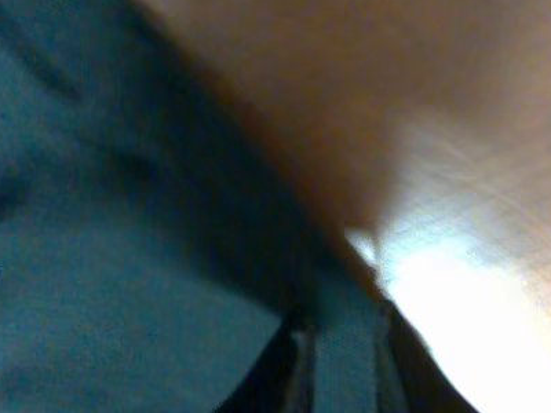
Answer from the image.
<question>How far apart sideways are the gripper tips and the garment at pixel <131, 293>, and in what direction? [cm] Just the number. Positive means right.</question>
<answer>-4.9</answer>
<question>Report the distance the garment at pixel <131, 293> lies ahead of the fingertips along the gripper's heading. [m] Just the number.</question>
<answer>0.011</answer>
